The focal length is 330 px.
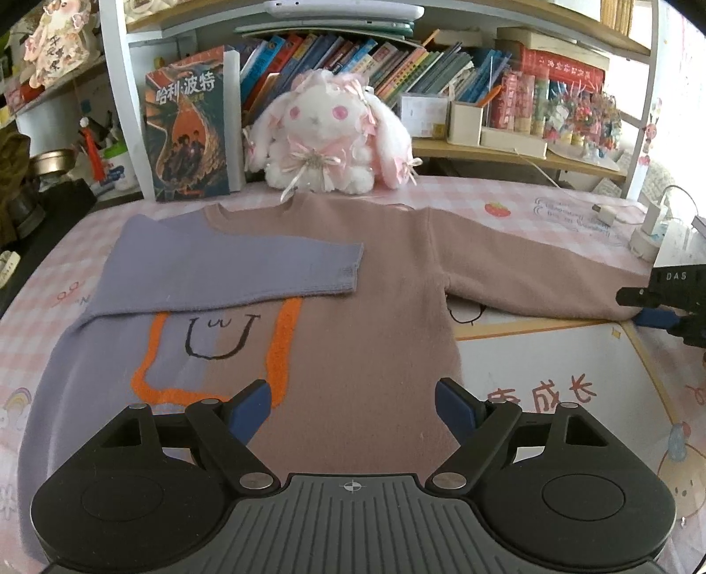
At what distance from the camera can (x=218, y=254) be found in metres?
0.330

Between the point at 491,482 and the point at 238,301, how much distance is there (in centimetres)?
25.9

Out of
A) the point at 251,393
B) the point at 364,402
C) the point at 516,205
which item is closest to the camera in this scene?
the point at 251,393

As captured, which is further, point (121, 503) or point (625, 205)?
point (625, 205)

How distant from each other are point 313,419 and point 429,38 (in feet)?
1.889

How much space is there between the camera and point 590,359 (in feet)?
0.757

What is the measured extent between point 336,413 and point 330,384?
0.91 inches

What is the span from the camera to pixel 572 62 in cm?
38.7

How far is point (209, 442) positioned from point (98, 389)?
228mm

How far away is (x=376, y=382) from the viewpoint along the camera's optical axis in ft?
0.732

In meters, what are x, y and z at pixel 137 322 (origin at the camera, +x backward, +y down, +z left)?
(-0.264, 0.017, 0.206)

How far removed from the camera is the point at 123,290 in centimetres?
28.4

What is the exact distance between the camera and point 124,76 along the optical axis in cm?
33.3

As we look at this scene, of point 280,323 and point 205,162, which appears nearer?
point 280,323

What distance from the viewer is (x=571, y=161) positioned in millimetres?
479

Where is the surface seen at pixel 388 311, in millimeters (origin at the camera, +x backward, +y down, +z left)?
(-267, 6, -28)

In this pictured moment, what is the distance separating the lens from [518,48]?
406mm
